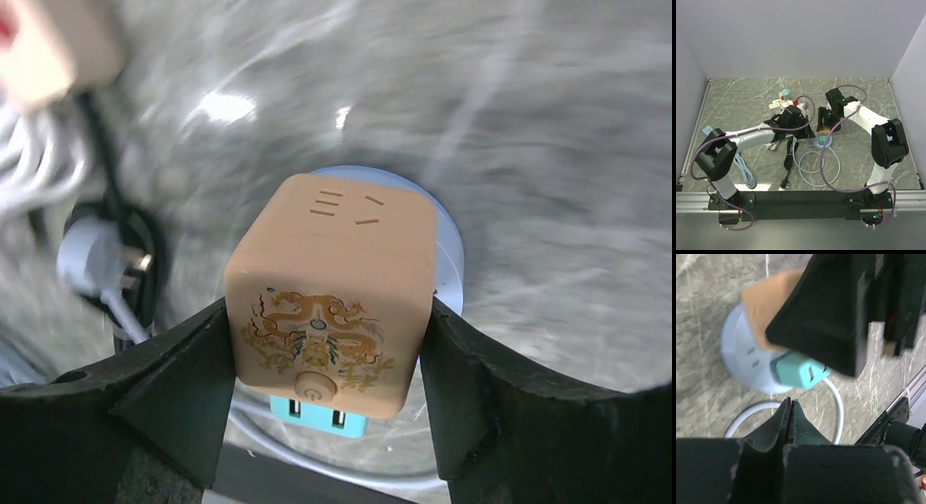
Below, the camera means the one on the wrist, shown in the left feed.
Can you estimate how wide the tan cube located at column 330, row 279 actually is, in cm? No need to be exact.
=> 5 cm
What distance separates the tan cube located at column 330, row 279 from the camera, in cm? No need to be exact.
=> 11 cm
